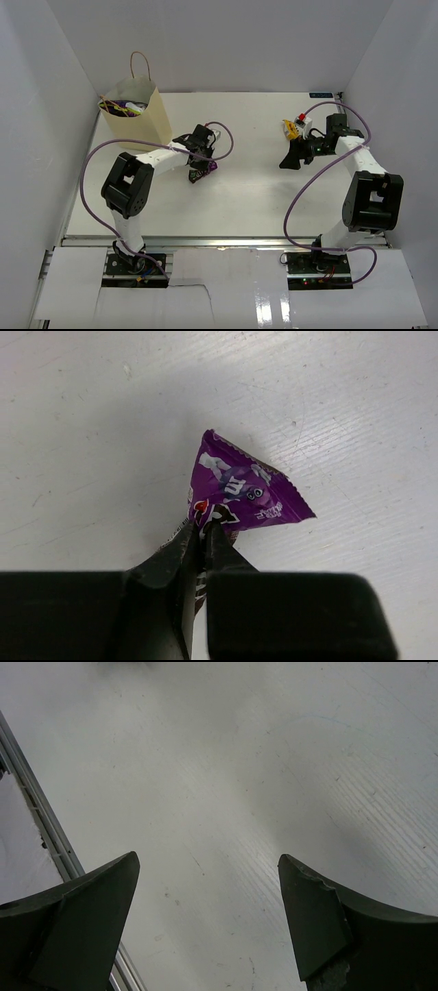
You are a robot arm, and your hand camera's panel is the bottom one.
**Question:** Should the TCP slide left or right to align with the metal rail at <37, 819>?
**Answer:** left

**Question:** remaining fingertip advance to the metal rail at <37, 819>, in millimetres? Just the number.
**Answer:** 196

